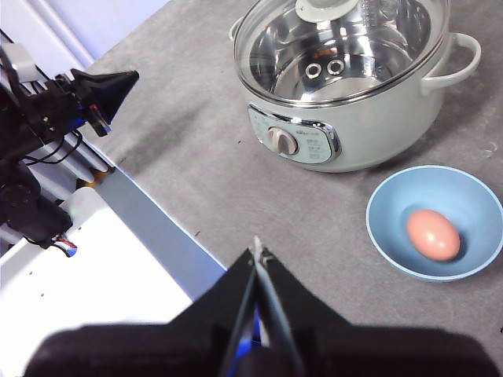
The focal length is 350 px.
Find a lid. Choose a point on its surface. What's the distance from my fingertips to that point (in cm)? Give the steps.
Where the fingertips would meet: pixel (257, 255), depth ≈ 13.4 cm
Lid: pixel (294, 60), depth ≈ 48.2 cm
Forward = object depth − fingertip depth = 48.2 − 13.4 = 34.8 cm
Right of the fingertips ≈ 5.0 cm
Down from the fingertips ≈ -19.8 cm
Total distance = √(forward² + right² + down²) = √(34.8² + 5.0² + (-19.8)²) = 40.3 cm
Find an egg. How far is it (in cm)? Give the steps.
Pixel: (432, 233)
Opposite edges: (418, 250), (448, 220)
Size in pixels = √((448 − 418)² + (250 − 220)²) = 42 px
Real size ≈ 4.4 cm
Depth = focal length × real size / size in pixels = 350 × 4.4 / 42 = 36.7 cm
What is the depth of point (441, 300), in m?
0.348
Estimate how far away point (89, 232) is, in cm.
54.7
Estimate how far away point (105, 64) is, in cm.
78.8
